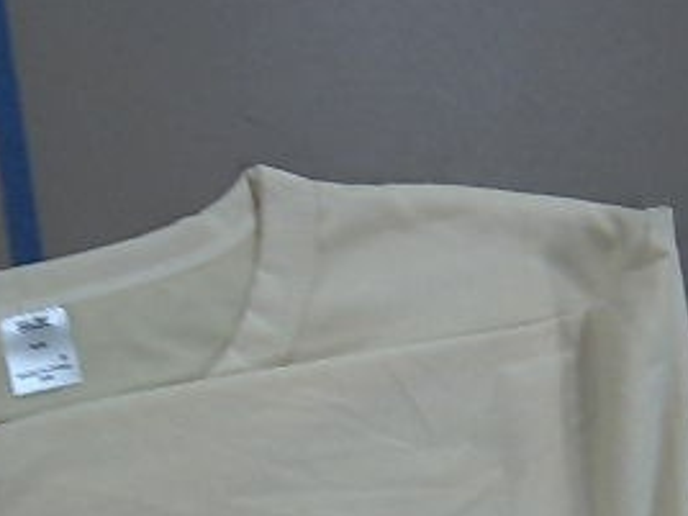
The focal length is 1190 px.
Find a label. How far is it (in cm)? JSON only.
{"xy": [39, 352], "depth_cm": 37.5}
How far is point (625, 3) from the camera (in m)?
0.42
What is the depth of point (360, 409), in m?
0.38
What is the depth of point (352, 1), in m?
0.41
